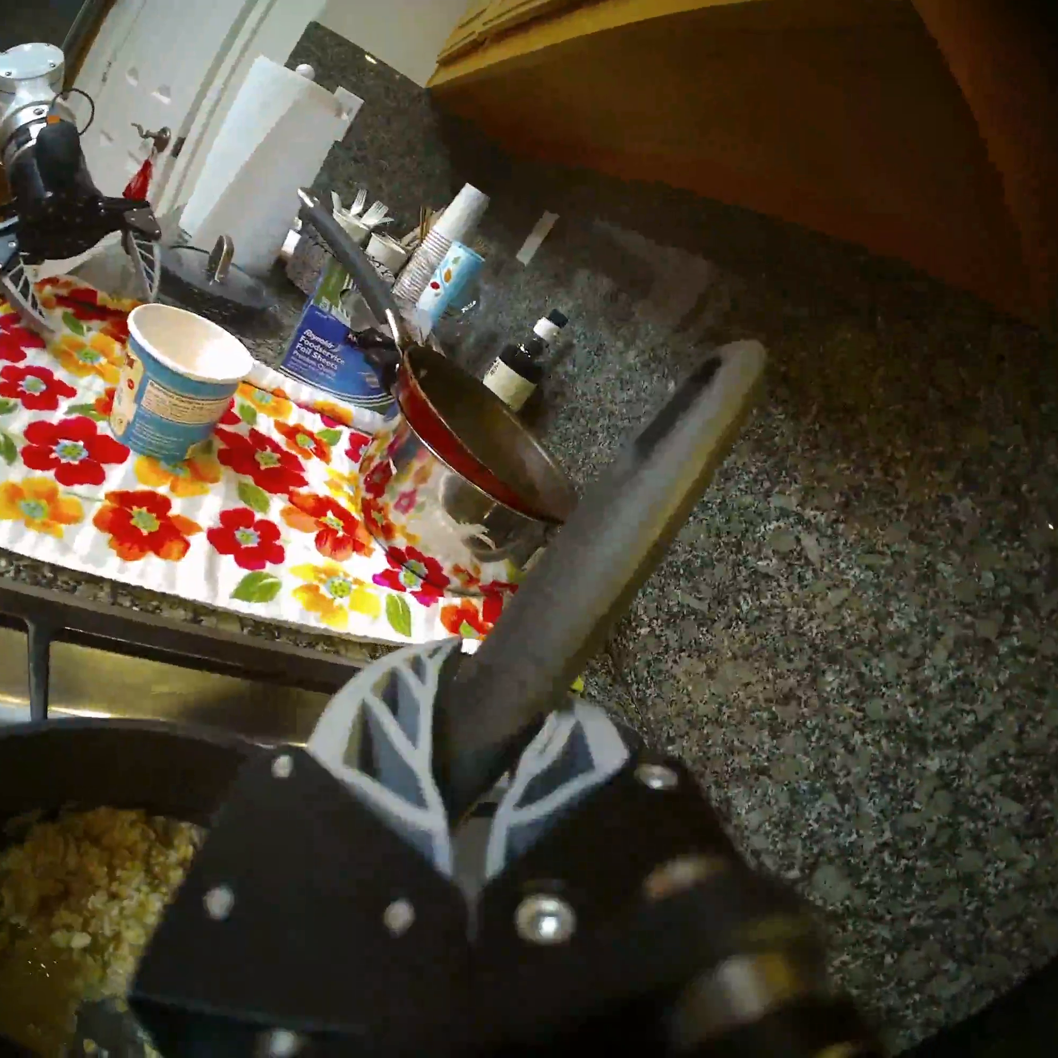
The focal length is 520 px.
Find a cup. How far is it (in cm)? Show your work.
Position in the image: (193, 383)
Opposite edges: (124, 362), (224, 412)
Size in the image = √((224 − 124)² + (412 − 362)²) = 112 px
Physical size ≈ 7.3 cm
Distance = focal length × physical size ÷ size in the image = 520 × 7.3 ÷ 112 = 33.9 cm
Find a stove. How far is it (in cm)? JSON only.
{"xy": [41, 651], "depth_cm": 18.9}
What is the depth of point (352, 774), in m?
0.068
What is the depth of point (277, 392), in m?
0.527
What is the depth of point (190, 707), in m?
0.236
